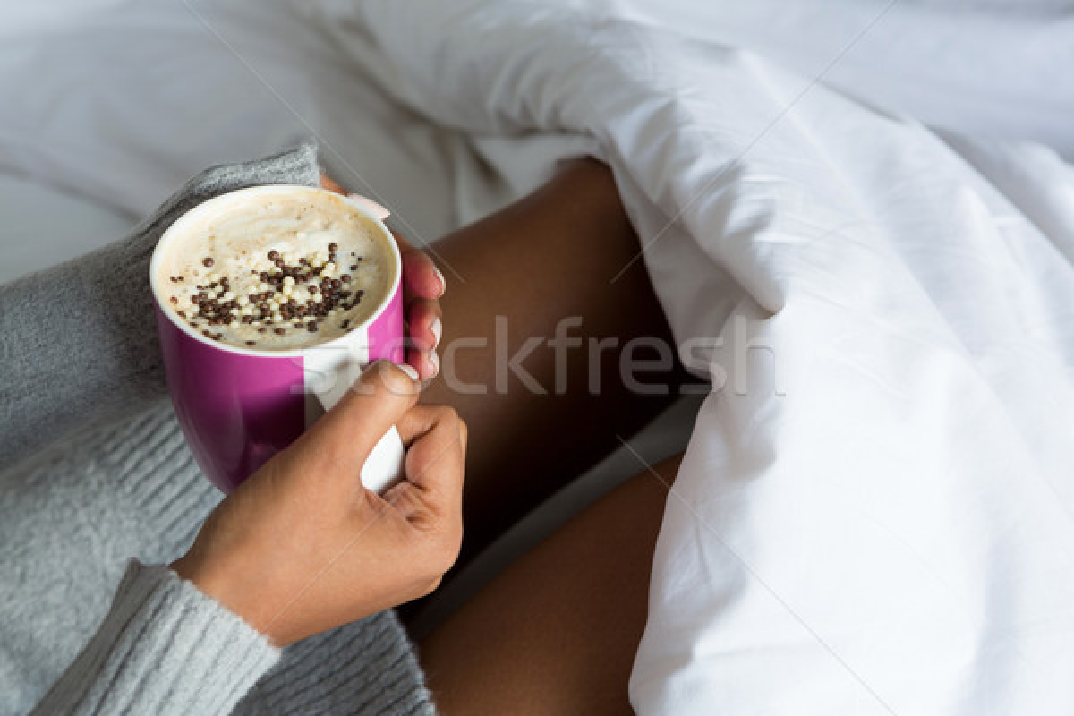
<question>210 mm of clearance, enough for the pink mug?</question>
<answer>yes</answer>
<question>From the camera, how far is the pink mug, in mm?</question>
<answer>531 mm</answer>
